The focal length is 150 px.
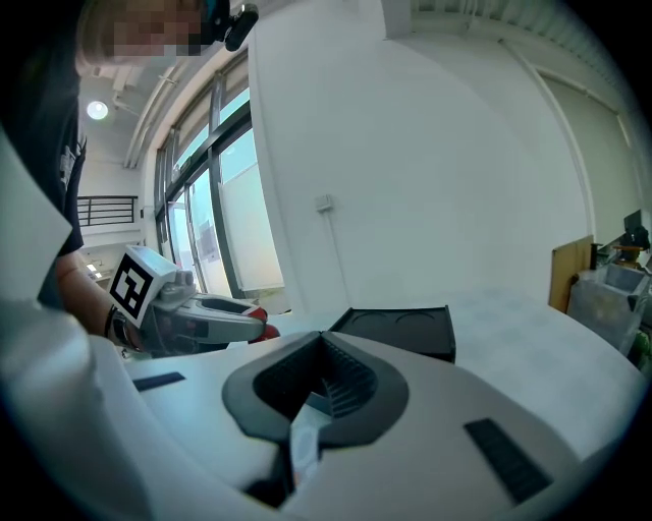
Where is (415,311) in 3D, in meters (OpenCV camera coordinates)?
(0.199, 0.120, 0.307)

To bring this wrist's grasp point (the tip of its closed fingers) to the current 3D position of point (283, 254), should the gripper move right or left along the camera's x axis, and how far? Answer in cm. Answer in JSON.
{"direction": "left", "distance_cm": 24.3}

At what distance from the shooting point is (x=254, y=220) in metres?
1.342

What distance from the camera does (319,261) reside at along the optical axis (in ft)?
2.731

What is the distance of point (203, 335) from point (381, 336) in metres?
0.281

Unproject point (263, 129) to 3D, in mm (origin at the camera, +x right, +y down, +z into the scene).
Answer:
(-426, -879, 824)

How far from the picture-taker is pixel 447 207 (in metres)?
0.572

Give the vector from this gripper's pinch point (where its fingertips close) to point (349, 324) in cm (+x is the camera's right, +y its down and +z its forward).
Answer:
(6.3, 10.0, 23.5)

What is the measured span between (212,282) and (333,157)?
6.549 feet

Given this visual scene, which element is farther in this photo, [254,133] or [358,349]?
[254,133]

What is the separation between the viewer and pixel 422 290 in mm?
666

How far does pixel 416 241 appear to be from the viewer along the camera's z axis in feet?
2.125

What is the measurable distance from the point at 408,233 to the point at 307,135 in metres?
0.769

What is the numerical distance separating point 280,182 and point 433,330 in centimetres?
96.6

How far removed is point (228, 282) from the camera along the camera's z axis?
5.006 feet

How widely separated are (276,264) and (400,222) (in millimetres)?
1048

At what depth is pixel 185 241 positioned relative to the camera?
1.862 m

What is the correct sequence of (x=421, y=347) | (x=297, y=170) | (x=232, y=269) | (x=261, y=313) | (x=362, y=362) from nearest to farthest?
(x=362, y=362)
(x=261, y=313)
(x=421, y=347)
(x=297, y=170)
(x=232, y=269)

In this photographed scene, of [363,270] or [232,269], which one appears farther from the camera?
[232,269]

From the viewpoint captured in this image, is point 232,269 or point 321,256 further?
point 232,269

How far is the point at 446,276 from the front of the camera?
617 mm

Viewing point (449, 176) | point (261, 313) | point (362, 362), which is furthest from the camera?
point (449, 176)

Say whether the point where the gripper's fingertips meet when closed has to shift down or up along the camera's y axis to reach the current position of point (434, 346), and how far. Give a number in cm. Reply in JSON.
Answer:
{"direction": "down", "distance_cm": 8.5}

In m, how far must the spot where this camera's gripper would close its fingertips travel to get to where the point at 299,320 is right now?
0.533

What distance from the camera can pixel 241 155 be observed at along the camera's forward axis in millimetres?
1323

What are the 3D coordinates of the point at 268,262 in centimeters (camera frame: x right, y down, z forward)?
(-52.5, 3.1, 135.6)

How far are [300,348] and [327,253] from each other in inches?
28.82
